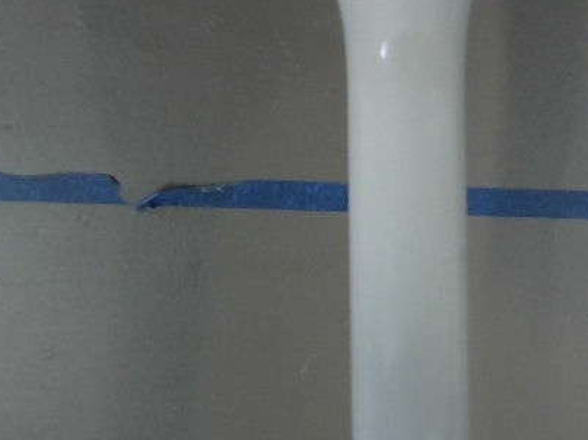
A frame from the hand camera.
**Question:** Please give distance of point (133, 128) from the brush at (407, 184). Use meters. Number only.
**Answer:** 0.108

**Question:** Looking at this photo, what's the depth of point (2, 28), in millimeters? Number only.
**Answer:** 204

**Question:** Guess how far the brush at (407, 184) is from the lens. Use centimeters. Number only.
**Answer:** 13.3

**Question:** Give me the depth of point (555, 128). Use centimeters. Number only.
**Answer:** 21.1

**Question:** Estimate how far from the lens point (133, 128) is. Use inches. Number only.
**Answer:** 8.4

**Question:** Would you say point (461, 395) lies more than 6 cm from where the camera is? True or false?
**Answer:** true

